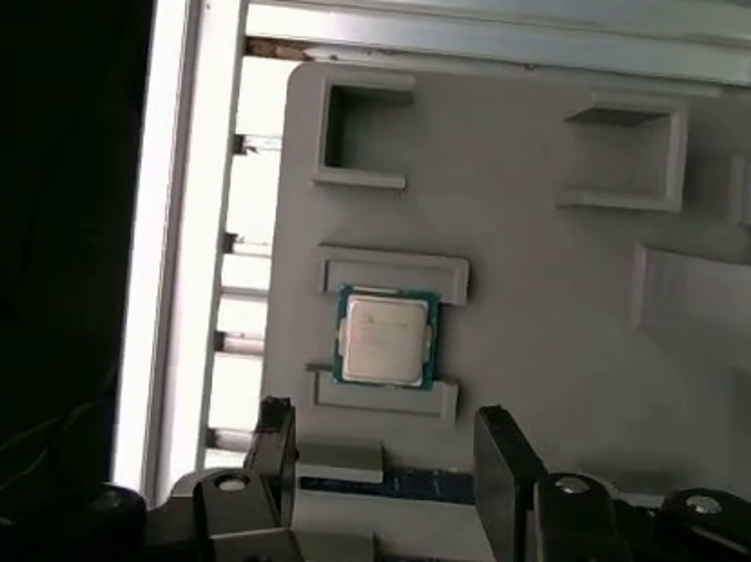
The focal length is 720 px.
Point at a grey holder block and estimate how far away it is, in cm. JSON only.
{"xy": [345, 265], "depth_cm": 27.4}
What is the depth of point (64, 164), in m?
1.143
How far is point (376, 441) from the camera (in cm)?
28.2
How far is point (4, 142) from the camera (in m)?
1.143
